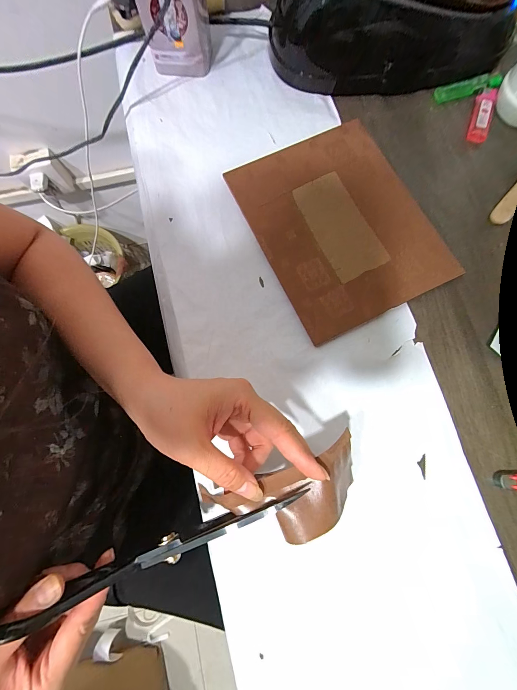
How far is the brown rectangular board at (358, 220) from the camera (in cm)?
33.6
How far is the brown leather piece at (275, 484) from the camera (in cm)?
22.9
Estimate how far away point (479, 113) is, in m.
0.36
